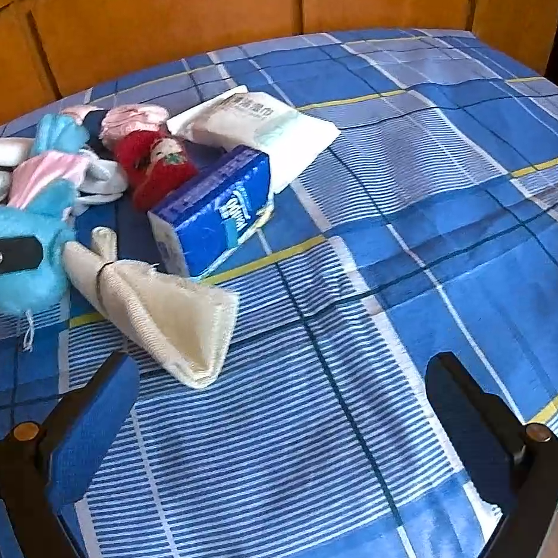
| the blue plush toy located at (20, 292) ↔ the blue tissue pack located at (198, 225) distance | 11.3 centimeters. |
| approx. length of the blue tissue pack located at (198, 225) | 7.7 centimeters. |
